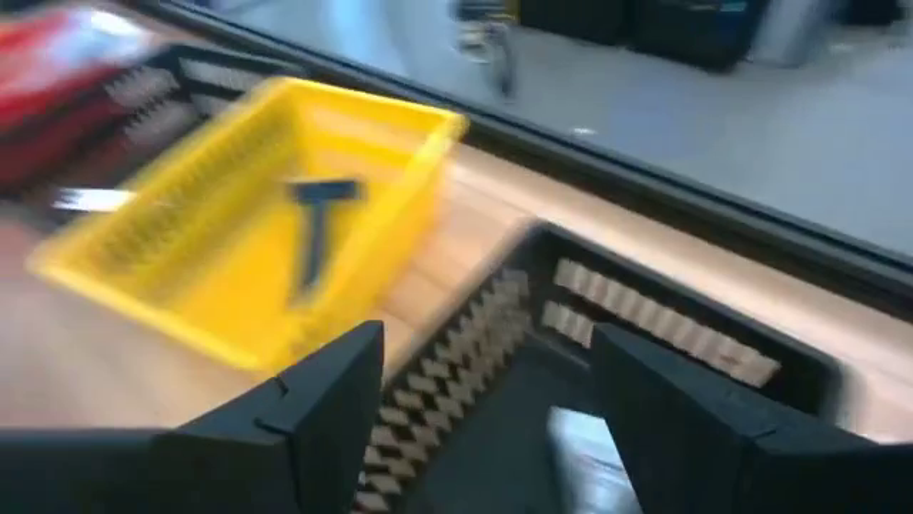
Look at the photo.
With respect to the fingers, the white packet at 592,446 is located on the right.
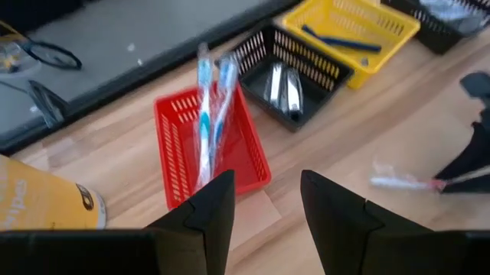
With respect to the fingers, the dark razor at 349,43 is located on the right.
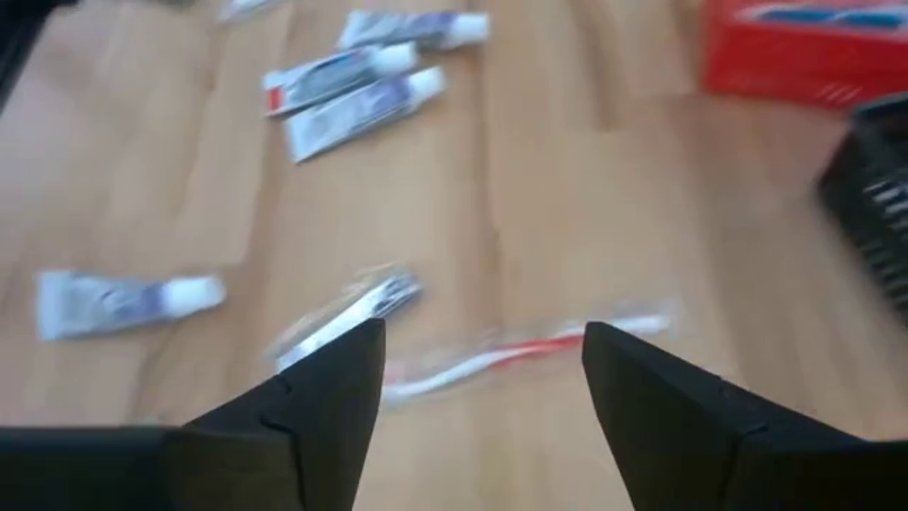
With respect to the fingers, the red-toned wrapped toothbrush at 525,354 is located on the right.
